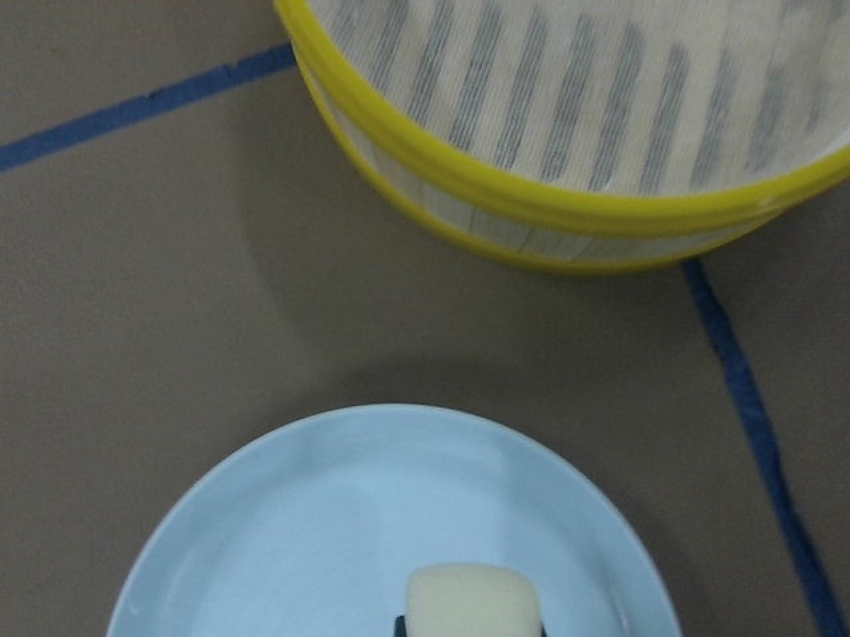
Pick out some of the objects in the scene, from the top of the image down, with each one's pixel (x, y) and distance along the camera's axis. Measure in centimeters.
- yellow rimmed fabric basket: [577, 136], 20.2 cm
- light blue plate: [319, 526], 21.2 cm

